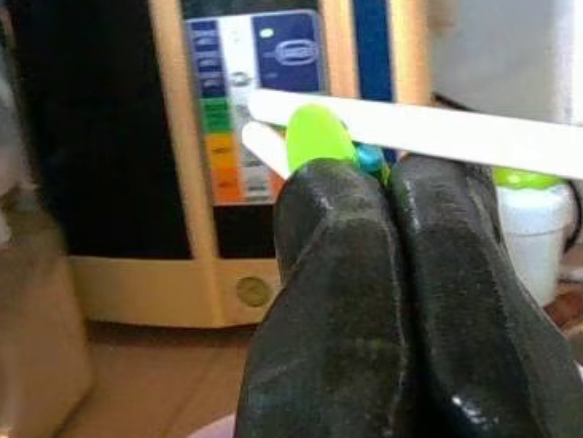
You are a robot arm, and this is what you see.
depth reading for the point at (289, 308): 6.6 centimetres
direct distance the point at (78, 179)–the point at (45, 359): 10.4 centimetres
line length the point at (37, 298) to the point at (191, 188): 9.3 centimetres
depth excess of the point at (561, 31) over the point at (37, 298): 12.1 centimetres
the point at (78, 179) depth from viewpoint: 37.1 centimetres
